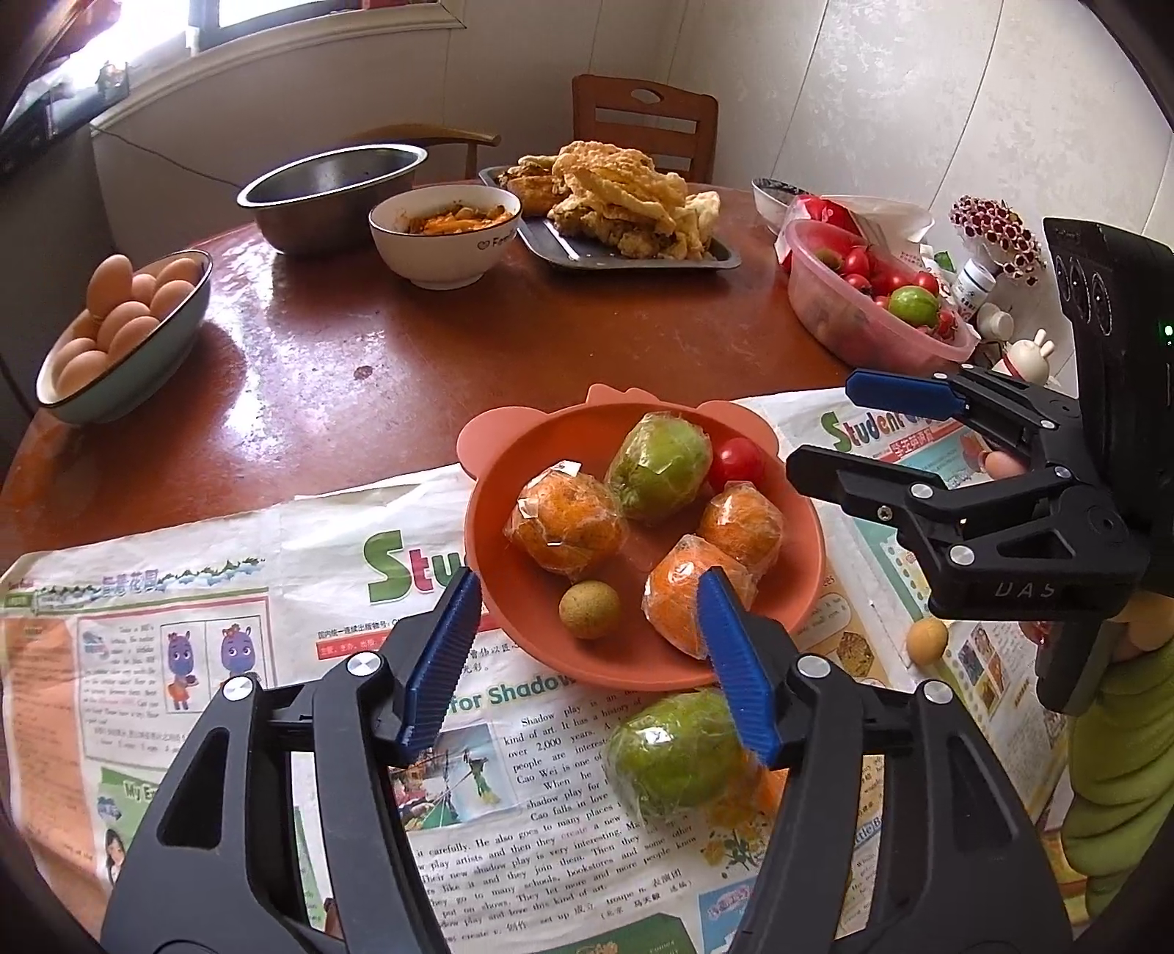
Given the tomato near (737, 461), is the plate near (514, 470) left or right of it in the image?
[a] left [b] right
a

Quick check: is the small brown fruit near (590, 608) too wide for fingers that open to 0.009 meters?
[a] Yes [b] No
a

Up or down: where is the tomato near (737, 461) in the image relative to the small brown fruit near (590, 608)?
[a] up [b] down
a

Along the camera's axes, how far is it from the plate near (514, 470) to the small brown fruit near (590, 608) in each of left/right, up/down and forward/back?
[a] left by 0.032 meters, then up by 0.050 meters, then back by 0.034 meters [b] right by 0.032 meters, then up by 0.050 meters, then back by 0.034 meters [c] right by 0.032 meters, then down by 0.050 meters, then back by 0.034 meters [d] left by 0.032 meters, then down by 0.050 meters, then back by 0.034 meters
c

